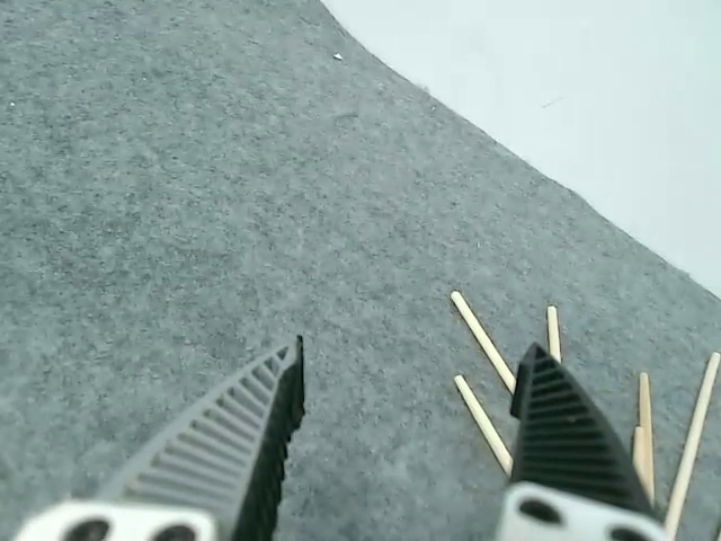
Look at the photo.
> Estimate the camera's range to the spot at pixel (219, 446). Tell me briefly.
I'd say 3.5 inches.
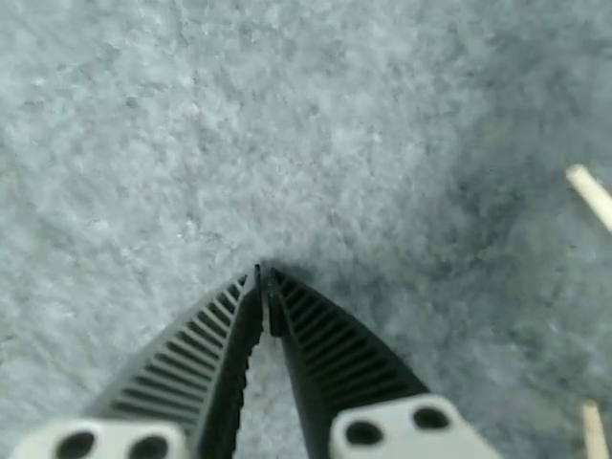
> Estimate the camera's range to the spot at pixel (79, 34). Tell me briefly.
I'd say 4.2 inches.
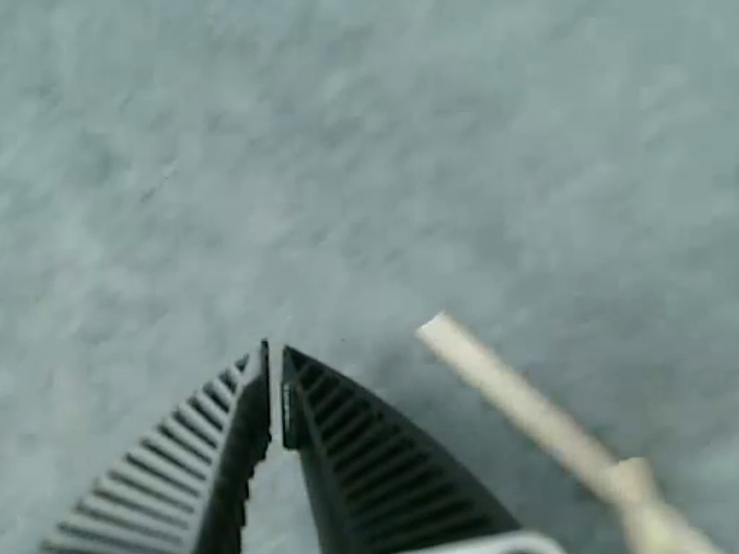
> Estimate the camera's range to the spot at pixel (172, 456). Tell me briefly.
I'd say 3.6 inches.
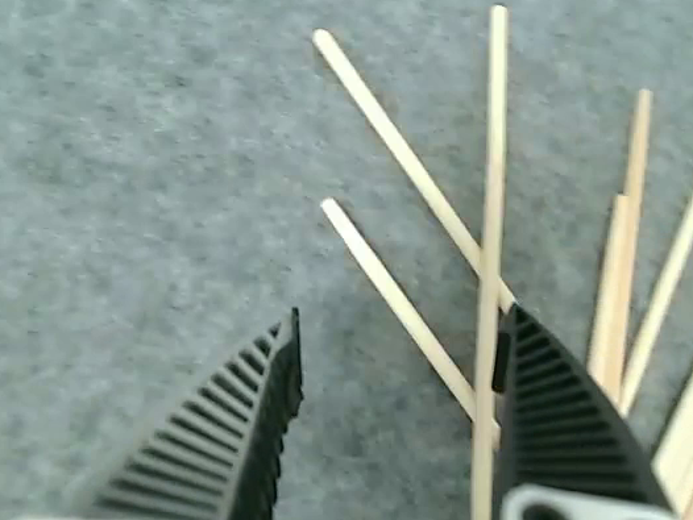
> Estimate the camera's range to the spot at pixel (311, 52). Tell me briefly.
I'd say 8.1 inches.
